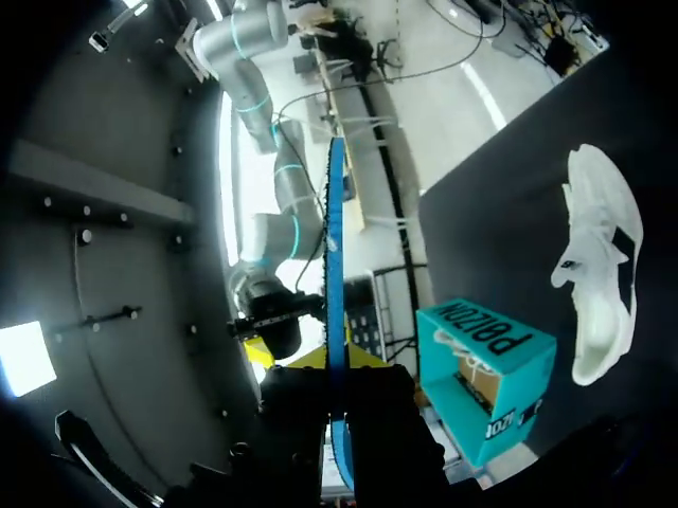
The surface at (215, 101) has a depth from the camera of 2.71 m.
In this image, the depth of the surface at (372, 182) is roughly 3.21 m.
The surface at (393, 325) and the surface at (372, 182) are 2.16 m apart.
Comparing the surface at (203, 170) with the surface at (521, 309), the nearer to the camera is the surface at (521, 309).
